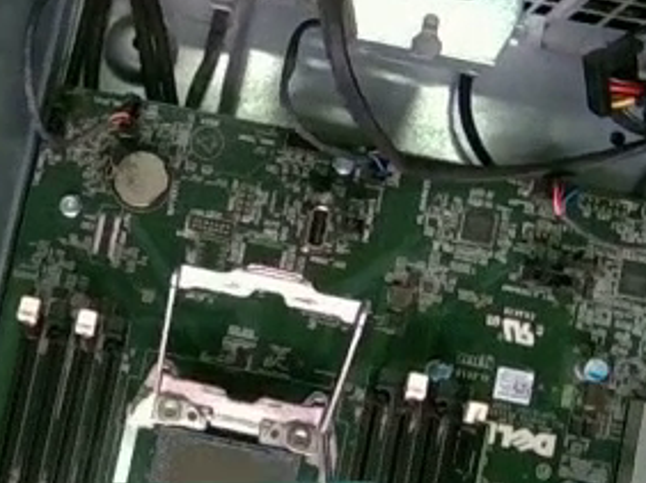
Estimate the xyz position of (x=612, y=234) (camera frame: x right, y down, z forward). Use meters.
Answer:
(0.103, -0.002, 0.344)

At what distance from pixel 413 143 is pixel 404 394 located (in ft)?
0.320

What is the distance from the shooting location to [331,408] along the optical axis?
30.4 centimetres

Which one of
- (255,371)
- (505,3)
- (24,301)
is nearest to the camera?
(505,3)

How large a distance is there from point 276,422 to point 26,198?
12.1 cm

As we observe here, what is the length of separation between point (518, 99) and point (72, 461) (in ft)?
0.704

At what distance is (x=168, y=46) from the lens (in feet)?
1.124

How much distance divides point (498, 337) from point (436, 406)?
36 mm

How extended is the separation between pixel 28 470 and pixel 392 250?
0.500 feet

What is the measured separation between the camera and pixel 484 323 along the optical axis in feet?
1.102

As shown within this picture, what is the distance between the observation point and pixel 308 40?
1.159 feet

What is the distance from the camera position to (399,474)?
324 mm

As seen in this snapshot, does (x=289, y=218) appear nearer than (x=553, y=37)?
Yes

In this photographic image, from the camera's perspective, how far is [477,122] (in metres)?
0.356

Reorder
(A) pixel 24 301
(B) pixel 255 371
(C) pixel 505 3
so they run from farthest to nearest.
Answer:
(B) pixel 255 371, (A) pixel 24 301, (C) pixel 505 3

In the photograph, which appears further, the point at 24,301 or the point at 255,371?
the point at 255,371

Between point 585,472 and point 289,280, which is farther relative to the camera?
point 585,472

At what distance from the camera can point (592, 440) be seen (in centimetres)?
33.6

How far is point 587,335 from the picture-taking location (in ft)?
1.114

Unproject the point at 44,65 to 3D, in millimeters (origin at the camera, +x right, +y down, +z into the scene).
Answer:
(-99, -63, 313)

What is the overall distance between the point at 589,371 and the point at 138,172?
17.3 centimetres

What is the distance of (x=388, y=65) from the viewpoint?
1.167ft

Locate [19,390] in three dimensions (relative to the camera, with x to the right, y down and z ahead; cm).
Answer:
(-10.9, 5.4, 31.3)
